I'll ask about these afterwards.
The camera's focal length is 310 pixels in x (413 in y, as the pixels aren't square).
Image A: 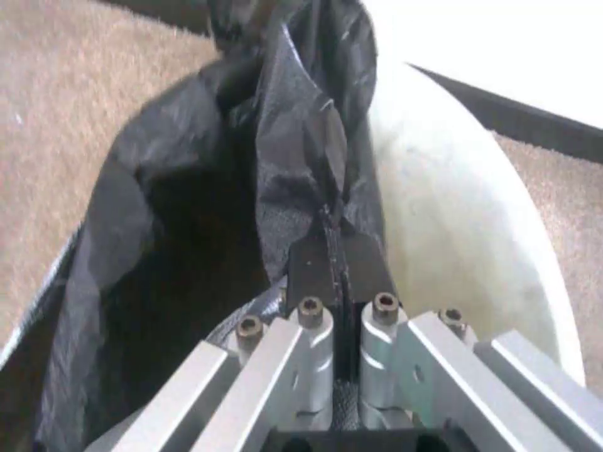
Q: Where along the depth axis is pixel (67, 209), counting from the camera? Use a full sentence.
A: Pixel (67, 209) appears at a camera distance of 403 millimeters.
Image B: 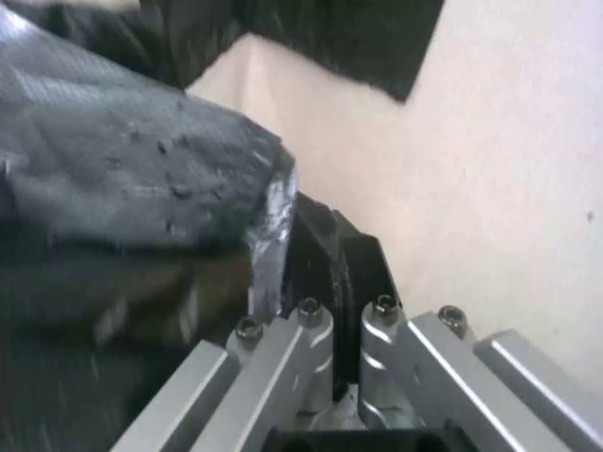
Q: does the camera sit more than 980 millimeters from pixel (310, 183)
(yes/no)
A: No.
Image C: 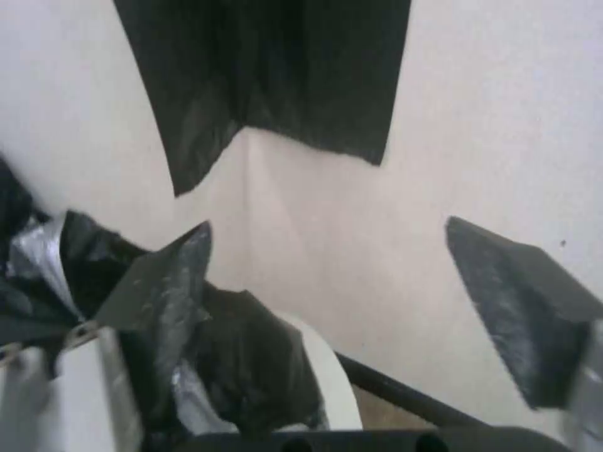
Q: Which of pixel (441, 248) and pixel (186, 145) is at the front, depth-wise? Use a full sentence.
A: The nearer to the camera, of pixel (441, 248) and pixel (186, 145), is pixel (186, 145).
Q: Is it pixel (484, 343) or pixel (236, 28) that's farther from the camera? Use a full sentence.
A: Between pixel (484, 343) and pixel (236, 28), the more distant from the lens is pixel (484, 343).
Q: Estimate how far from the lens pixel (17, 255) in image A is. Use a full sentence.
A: In camera coordinates, pixel (17, 255) in image A has a depth of 383 millimeters.
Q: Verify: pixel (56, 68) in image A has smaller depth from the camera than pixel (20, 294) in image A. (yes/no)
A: No.
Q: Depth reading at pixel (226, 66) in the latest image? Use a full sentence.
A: From the lens, pixel (226, 66) in the latest image is about 319 millimeters away.
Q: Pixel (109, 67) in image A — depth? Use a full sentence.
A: The distance from the camera to pixel (109, 67) in image A comes out to 454 millimeters.
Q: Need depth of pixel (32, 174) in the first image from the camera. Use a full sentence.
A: The range from the camera to pixel (32, 174) in the first image is 405 millimeters.
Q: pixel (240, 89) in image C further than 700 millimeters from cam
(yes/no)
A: No.
